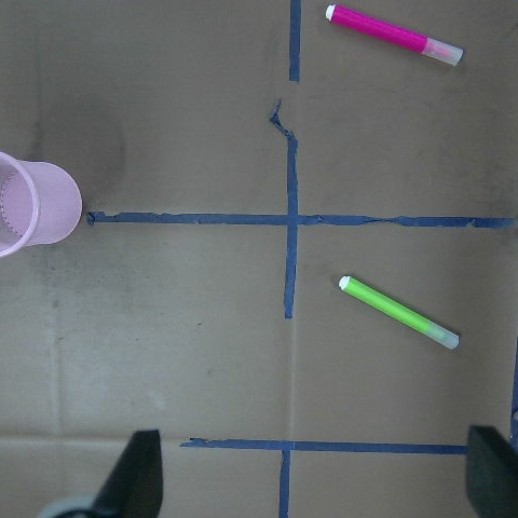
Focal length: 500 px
Along its own axes, the gripper should go toward the pink pen by 4.9 centimeters to the right and 25.7 centimeters up.
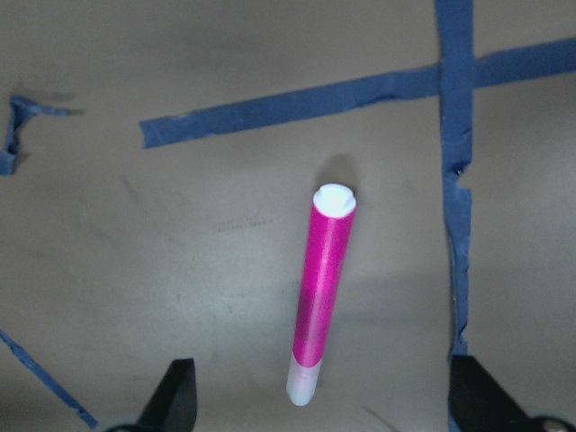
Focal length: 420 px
Along its own axes, the gripper should go toward the pink pen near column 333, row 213 by 0.3 centimeters to the right and 6.1 centimeters up.
